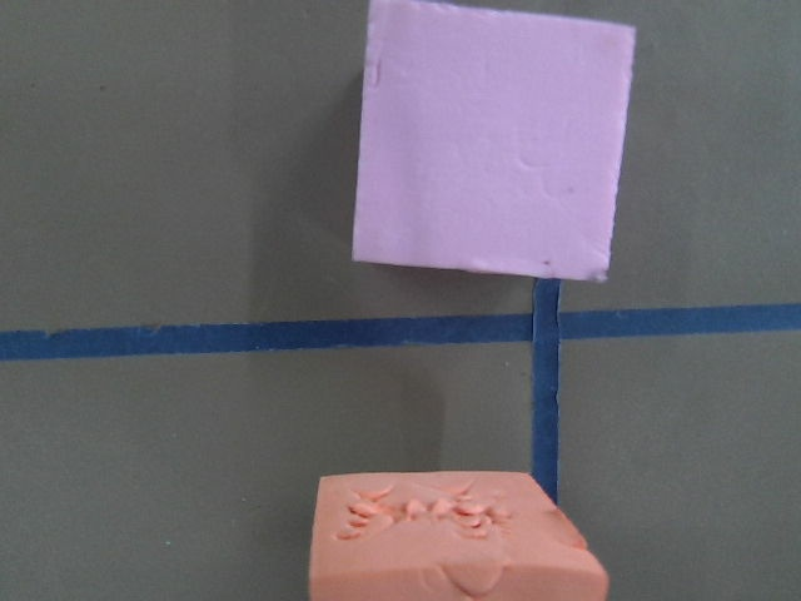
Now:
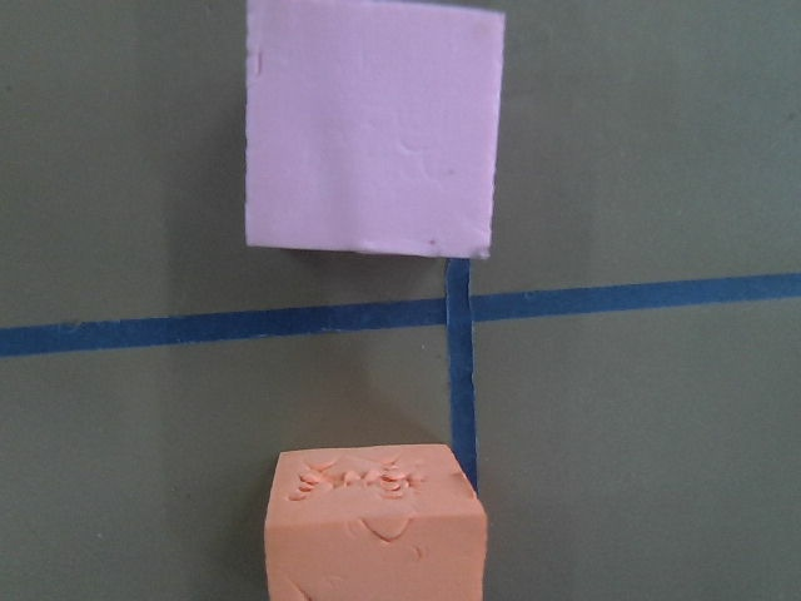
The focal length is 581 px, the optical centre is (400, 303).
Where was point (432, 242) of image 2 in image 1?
[547, 262]
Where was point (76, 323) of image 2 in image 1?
[158, 327]
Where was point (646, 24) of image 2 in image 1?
[760, 32]
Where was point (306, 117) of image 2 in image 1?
[422, 128]
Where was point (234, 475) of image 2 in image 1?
[308, 487]
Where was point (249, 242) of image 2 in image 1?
[355, 257]
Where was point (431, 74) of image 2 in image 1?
[556, 86]
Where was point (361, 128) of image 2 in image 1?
[478, 141]
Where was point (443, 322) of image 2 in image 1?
[529, 339]
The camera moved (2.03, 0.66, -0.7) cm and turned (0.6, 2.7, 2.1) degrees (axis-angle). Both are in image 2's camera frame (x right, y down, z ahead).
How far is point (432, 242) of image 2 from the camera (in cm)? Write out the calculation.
Same point in image 1: (547, 262)
Lens distortion: small
Without the rotation = (547, 262) rotated by (-0.6, -2.7, -2.1) degrees = (517, 264)
Disparity in x = 517 - 432 = 85 px
Pixels from centre = 517 - 400 = 117 px
Depth = (focal length * move right - pixels from centre * move ahead) / disparity = (581 * 2.03 - 117 * (-0.7)) / 85 = (1179.43 - (-81.9)) / 85 = 1261.33 / 85 = 14.8 cm
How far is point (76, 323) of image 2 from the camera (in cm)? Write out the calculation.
Same point in image 1: (158, 327)
Lens distortion: small
Without the rotation = (158, 327) rotated by (-0.6, -2.7, -2.1) degrees = (126, 343)
Disparity in x = 126 - 76 = 50 px
Pixels from centre = 126 - 400 = -274 px
Depth = (focal length * move right - pixels from centre * move ahead) / disparity = (581 * 2.03 - (-274) * (-0.7)) / 50 = (1179.43 - 191.8) / 50 = 987.63 / 50 = 19.8 cm
